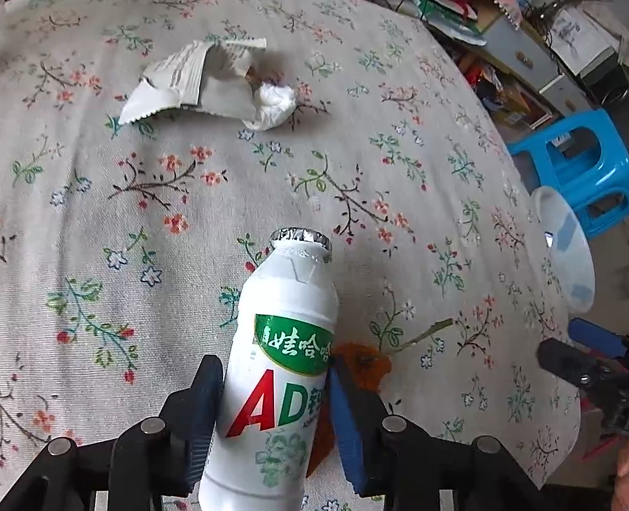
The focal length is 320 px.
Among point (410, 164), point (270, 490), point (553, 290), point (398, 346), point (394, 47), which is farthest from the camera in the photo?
point (394, 47)

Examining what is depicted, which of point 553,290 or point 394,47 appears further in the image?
point 394,47

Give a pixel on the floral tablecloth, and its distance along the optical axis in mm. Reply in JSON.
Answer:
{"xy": [75, 222], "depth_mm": 122}

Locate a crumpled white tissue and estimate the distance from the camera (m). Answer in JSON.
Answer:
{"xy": [275, 104], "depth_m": 0.177}

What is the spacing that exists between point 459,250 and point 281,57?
200 millimetres

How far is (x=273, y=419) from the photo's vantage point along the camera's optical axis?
3.28 inches

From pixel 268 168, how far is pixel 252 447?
0.475 ft

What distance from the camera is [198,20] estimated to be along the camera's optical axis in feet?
0.666

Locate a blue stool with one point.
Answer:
[585, 164]

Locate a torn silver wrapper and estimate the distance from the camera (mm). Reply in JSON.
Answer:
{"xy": [196, 81], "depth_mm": 147}

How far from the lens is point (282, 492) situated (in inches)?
3.10

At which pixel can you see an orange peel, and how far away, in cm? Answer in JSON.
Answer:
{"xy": [362, 364], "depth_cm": 14.3}

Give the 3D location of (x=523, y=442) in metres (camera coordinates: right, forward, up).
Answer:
(0.185, 0.196, -0.151)

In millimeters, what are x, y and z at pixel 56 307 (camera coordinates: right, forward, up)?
(-113, 107, -21)

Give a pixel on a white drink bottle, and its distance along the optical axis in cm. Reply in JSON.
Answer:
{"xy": [275, 401], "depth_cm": 8.5}

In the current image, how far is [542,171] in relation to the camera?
2.998ft

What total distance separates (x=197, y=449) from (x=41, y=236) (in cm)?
12.7

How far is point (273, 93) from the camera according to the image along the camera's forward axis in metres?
0.175

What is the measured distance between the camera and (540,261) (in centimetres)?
27.9

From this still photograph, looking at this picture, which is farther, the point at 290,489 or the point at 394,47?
the point at 394,47

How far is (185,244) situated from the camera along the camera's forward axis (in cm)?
14.5

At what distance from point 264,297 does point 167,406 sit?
4.3 cm

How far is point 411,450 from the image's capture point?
0.063 meters
